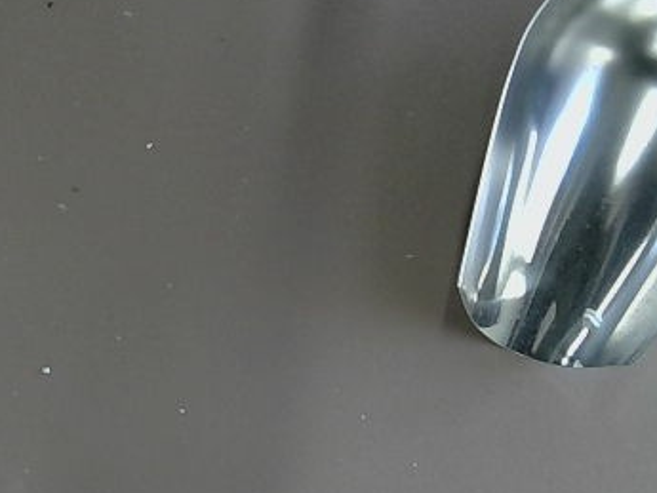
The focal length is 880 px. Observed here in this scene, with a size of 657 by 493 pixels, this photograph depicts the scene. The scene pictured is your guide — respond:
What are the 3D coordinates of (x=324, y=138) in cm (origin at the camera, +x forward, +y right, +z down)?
(33.8, -0.2, -4.1)

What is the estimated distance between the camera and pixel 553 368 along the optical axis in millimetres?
327

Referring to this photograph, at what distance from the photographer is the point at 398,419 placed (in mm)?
327

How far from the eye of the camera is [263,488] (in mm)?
327

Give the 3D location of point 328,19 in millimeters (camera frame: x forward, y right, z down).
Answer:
(342, 0, -85)

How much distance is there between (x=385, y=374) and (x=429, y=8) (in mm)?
138

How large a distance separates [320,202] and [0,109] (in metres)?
0.130

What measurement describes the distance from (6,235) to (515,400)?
0.670 feet

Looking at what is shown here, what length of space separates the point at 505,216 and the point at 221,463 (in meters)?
0.139

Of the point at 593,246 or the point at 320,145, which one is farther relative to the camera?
the point at 320,145

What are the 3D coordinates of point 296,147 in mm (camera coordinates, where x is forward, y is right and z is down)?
(338, -12, -37)

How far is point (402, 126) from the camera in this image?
1.106 feet

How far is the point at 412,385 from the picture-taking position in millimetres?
328

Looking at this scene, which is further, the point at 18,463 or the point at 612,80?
the point at 18,463

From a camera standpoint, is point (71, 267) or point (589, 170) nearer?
point (589, 170)

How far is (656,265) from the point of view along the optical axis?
303mm

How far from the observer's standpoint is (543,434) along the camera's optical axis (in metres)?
0.325

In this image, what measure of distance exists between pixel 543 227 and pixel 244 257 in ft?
0.361

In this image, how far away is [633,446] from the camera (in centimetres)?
32.3

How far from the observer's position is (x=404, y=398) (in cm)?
32.8
